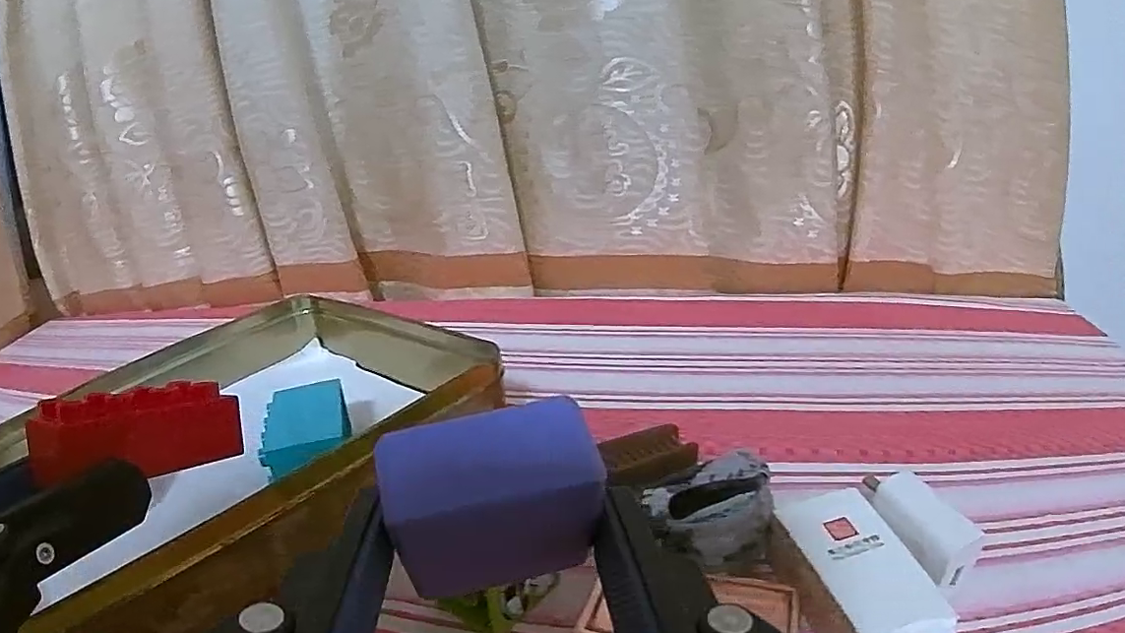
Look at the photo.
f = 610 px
the purple rounded-edge block depth value	4 inches
